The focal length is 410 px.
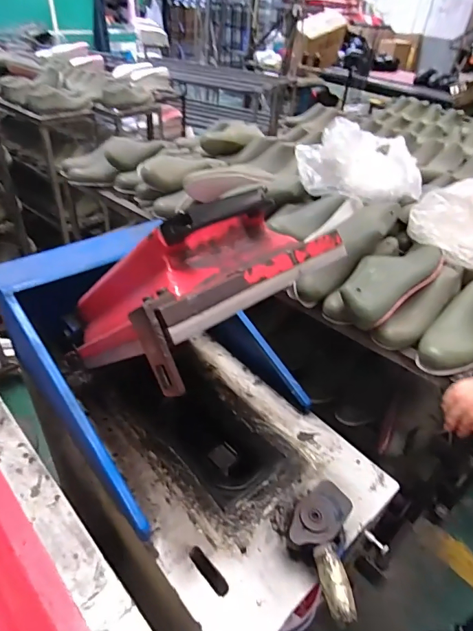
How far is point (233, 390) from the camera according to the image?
0.863 metres

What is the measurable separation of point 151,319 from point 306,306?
41.9 centimetres

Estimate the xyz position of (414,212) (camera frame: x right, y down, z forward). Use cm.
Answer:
(35.7, -20.7, 81.3)

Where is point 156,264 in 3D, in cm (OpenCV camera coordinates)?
(-9.5, -6.0, 48.1)

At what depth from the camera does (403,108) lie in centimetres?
202.3

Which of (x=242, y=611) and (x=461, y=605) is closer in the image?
(x=242, y=611)

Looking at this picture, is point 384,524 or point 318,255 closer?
point 318,255

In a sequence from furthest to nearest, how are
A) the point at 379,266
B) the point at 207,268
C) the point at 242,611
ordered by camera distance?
the point at 379,266
the point at 242,611
the point at 207,268

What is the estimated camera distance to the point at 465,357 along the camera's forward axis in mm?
671

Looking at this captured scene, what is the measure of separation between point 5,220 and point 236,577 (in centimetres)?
176.7

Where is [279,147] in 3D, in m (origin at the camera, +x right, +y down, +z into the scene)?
(0.135, -0.530, 1.279)

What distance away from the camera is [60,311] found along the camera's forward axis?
874 millimetres

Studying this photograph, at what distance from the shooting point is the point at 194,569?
59.5 centimetres

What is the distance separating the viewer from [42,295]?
2.822ft

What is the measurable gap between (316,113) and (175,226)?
1505mm

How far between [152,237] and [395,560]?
143.0 cm

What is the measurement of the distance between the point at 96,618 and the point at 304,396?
19.49 inches

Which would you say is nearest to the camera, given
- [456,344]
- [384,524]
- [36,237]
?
[456,344]

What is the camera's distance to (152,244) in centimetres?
47.8

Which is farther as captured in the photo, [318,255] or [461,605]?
[461,605]

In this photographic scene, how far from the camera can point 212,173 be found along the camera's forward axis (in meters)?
0.954

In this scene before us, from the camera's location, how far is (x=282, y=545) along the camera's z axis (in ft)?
2.081

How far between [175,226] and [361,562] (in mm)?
1367
